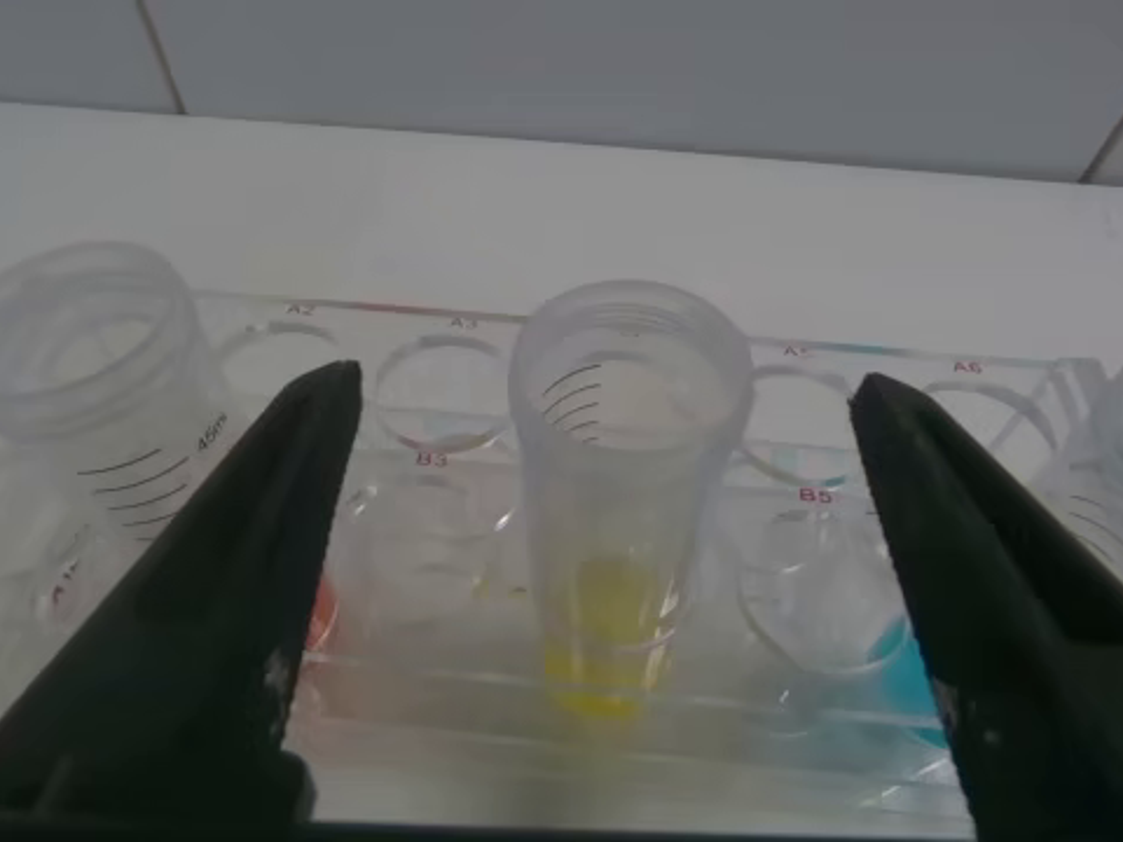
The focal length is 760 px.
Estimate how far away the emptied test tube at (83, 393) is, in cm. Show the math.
Physical size ≈ 3.0 cm
Edges: (28, 453), (185, 283)
Size in pixels = √((185 - 28)² + (453 - 283)²) = 231 px
Depth = focal length × physical size / size in pixels = 760 × 3.0 / 231 = 9.9 cm
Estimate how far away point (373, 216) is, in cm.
30.4
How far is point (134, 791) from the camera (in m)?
0.061
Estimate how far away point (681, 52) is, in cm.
29.7
